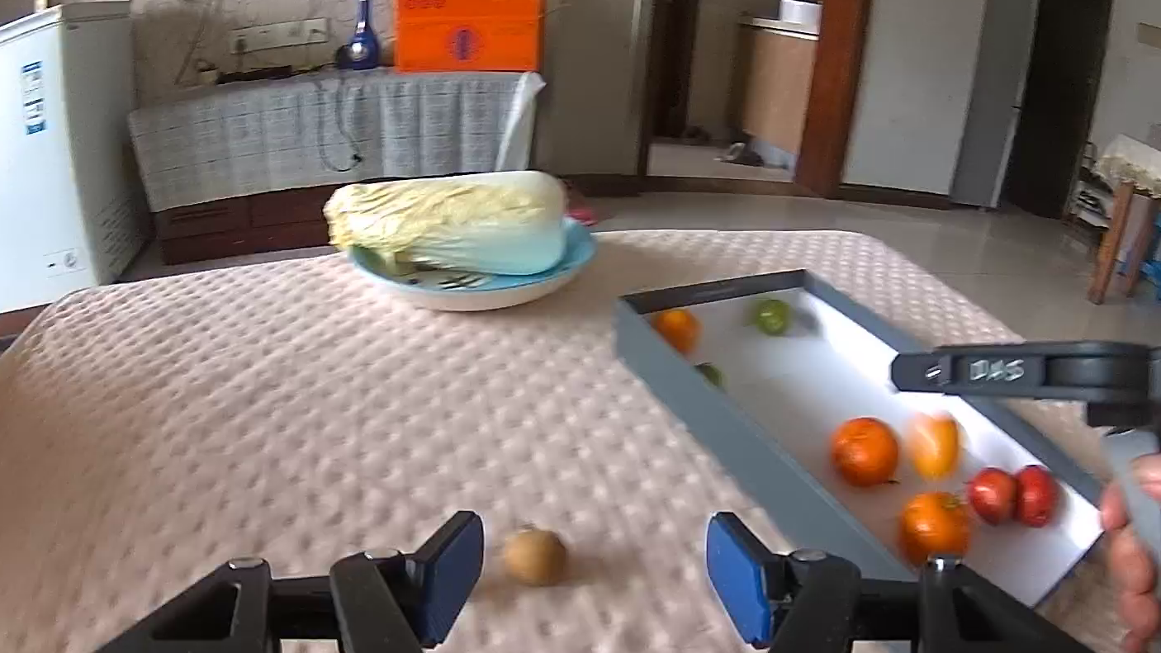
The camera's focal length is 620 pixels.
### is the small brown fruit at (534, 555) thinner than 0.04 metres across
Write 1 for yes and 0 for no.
1

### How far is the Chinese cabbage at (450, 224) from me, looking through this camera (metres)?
0.451 metres

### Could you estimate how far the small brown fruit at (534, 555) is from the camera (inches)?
9.7 inches

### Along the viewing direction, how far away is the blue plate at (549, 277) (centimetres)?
44.6 centimetres

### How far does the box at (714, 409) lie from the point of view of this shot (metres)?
0.319 metres

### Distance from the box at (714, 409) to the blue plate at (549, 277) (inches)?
7.2 inches

